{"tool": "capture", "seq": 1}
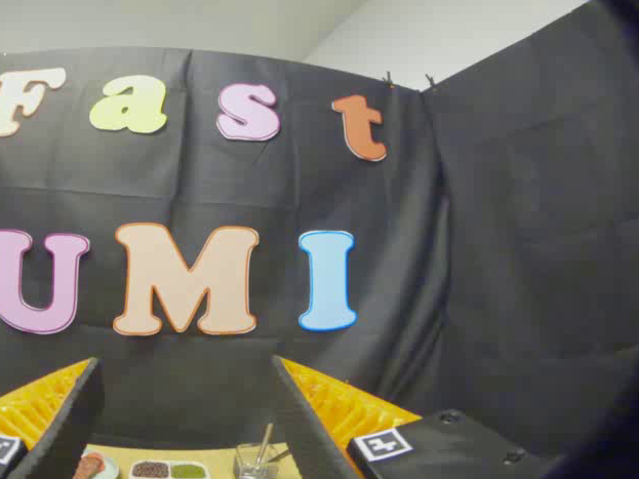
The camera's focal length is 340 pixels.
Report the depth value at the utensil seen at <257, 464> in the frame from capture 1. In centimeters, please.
49 cm
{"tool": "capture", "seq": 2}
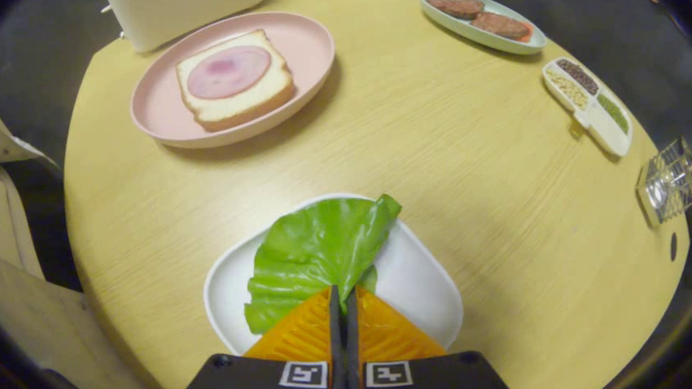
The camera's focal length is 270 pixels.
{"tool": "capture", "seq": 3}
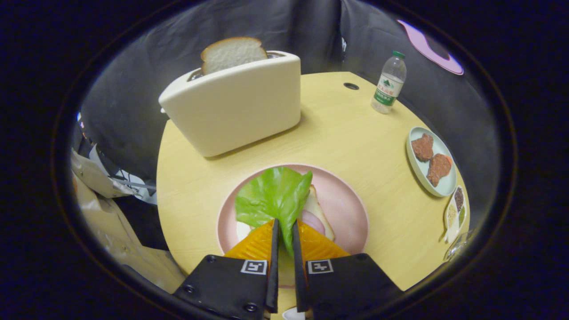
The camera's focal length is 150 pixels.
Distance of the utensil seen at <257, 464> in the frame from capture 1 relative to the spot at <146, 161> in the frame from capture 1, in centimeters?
83 cm
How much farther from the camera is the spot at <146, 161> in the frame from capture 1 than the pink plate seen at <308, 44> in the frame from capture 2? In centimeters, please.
50 cm
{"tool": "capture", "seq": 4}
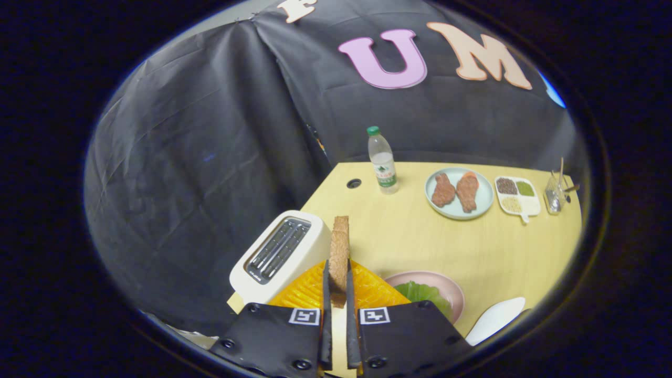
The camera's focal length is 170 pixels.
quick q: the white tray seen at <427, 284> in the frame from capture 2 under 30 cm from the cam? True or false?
true
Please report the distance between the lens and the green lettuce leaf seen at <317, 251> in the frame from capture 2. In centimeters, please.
15 cm
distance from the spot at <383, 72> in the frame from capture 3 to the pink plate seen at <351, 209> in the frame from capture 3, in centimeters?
36 cm
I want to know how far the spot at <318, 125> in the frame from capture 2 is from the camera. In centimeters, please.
21 cm
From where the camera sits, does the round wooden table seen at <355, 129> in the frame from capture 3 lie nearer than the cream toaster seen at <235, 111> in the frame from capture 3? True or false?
false
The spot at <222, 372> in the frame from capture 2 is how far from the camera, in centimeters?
6 cm
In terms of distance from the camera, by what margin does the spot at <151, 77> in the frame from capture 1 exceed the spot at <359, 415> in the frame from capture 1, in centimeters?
69 cm
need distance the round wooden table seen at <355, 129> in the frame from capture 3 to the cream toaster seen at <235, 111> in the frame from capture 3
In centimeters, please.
25 cm
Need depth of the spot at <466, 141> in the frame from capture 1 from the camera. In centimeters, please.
106 cm
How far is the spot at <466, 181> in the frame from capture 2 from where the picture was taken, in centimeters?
19 cm
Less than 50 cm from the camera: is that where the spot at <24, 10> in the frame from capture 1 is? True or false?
false
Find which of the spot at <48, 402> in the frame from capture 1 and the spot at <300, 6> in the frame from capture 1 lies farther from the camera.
the spot at <300, 6> in the frame from capture 1
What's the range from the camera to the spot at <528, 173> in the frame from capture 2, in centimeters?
19 cm
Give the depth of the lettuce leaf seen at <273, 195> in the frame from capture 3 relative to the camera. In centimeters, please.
15 cm
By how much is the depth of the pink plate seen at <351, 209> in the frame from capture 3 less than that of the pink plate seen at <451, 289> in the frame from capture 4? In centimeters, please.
4 cm
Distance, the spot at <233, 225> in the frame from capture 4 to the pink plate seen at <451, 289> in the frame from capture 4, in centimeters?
74 cm
